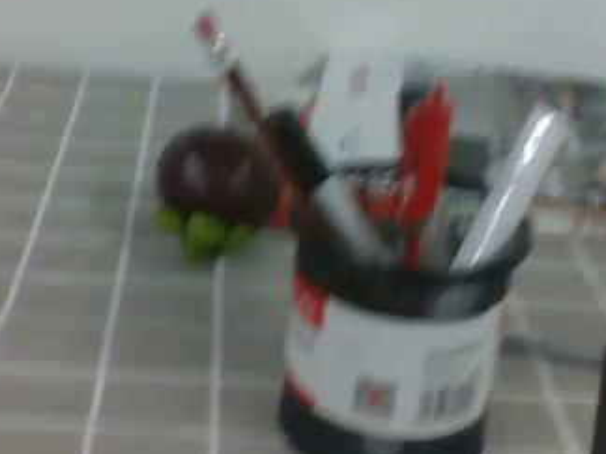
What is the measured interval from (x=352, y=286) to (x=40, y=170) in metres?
0.303

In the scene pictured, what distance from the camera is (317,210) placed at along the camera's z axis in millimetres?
414

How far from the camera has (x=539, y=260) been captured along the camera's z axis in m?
0.605

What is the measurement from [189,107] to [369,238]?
0.361m

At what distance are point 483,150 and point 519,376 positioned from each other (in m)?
0.194

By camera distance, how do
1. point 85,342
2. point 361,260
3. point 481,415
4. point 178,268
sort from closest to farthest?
point 361,260, point 481,415, point 85,342, point 178,268

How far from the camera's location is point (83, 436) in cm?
44.8

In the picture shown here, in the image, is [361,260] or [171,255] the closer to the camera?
[361,260]

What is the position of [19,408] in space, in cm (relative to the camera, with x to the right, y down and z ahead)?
(-11.5, 7.3, 45.9)

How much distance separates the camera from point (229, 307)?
1.767 feet

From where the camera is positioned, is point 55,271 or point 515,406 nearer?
point 515,406

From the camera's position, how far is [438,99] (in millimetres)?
420

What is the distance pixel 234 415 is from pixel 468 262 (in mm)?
130

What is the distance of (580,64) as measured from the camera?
808 millimetres

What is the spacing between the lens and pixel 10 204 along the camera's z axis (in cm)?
60.7

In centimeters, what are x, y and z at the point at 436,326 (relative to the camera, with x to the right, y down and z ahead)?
(4.7, 3.5, 40.2)

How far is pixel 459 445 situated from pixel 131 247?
217mm

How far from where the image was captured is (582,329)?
54.9 centimetres

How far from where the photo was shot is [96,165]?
0.657 m

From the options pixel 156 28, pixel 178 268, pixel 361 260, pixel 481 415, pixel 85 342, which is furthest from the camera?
pixel 156 28

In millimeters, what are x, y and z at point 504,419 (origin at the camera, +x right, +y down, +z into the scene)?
(84, 80, 482)

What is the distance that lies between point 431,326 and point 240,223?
0.191 m
